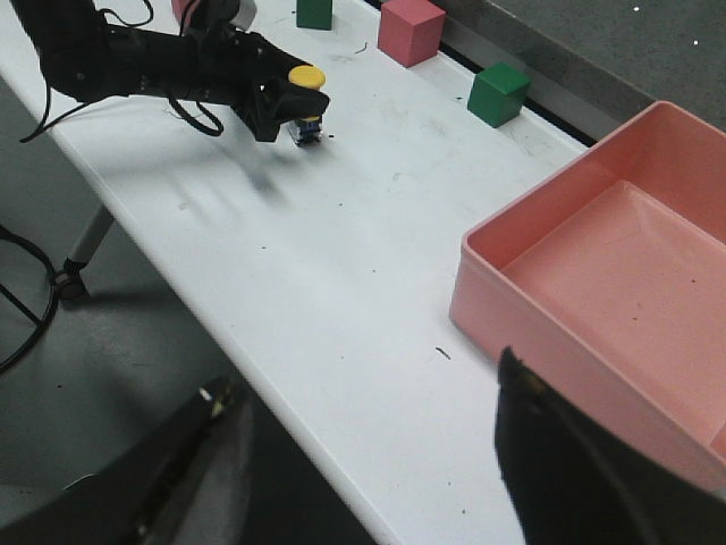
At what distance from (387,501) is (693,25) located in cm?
66.0

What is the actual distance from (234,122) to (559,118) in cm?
39.0

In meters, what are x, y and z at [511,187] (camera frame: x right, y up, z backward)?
(0.167, 0.078, -0.616)

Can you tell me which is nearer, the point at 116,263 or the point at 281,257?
the point at 281,257

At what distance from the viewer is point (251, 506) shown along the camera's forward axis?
1.077m

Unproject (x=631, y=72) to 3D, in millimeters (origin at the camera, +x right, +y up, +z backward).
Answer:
(293, 202, -608)

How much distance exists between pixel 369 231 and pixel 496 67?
0.905 ft

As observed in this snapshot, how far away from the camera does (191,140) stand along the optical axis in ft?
2.006

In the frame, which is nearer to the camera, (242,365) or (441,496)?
(441,496)

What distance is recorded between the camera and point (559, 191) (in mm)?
511

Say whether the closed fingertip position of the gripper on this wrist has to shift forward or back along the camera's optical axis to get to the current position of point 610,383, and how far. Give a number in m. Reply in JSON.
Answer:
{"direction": "forward", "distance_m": 0.261}

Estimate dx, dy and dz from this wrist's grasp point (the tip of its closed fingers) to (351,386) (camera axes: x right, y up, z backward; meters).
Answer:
(-0.010, -0.072, -0.338)

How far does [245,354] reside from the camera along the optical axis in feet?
1.522

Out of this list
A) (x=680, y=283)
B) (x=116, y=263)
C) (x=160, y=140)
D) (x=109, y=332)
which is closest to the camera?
(x=680, y=283)

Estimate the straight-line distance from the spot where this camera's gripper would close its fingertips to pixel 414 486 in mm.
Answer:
325

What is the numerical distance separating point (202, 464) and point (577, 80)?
65.4 centimetres

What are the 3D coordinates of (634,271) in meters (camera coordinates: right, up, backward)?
(0.270, -0.012, -0.552)

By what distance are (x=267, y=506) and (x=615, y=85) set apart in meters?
0.932

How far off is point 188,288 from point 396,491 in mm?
245

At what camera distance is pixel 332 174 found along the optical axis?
0.605 meters

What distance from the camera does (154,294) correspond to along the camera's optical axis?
1338mm

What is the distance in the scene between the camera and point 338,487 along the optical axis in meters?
0.410

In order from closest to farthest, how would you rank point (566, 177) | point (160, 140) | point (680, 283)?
point (566, 177) < point (680, 283) < point (160, 140)

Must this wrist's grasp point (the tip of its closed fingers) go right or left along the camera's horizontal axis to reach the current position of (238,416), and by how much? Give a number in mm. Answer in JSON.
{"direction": "left", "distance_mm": 26}

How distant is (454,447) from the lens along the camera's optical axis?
0.432m

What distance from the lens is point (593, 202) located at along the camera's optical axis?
60.5 centimetres

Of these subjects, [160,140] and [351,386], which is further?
[160,140]
